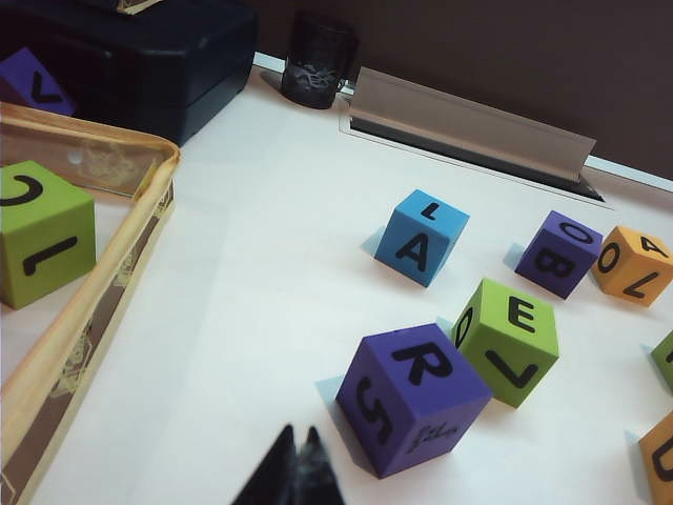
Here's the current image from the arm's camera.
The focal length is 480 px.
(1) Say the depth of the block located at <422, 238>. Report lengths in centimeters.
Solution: 36.8 cm
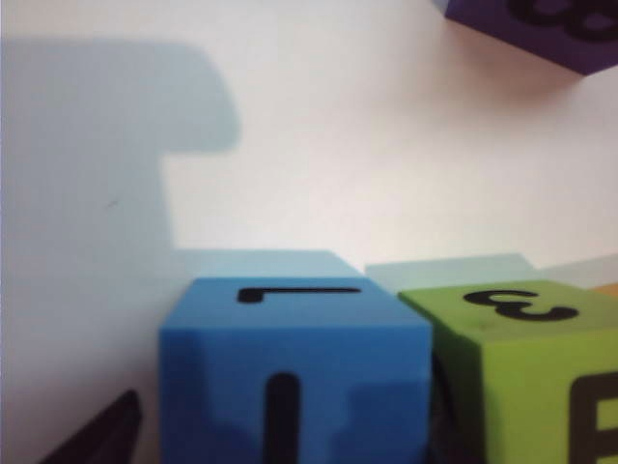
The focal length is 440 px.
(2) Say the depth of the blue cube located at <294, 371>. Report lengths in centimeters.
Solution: 8.1 cm
